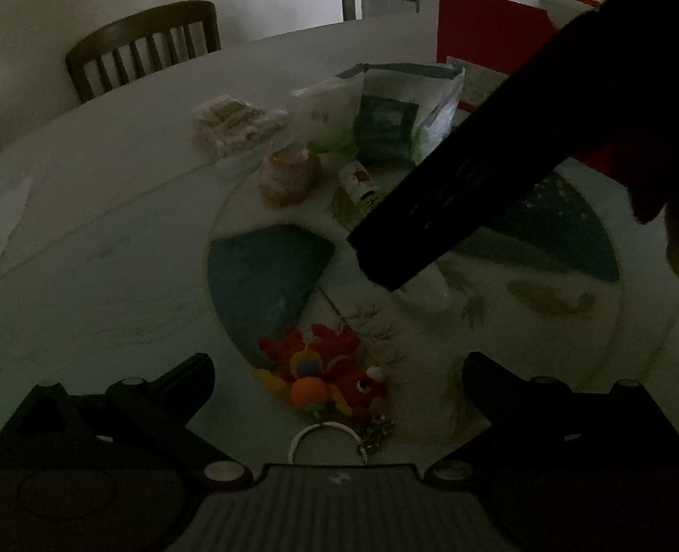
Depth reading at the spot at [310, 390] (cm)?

14.2 cm

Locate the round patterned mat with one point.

[540, 301]

